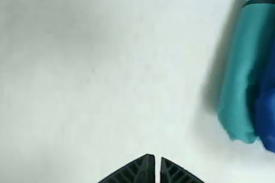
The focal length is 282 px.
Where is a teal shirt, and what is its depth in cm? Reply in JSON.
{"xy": [244, 68], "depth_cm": 18.4}
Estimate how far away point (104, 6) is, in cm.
19.2
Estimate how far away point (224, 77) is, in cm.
20.6
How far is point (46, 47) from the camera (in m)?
0.194
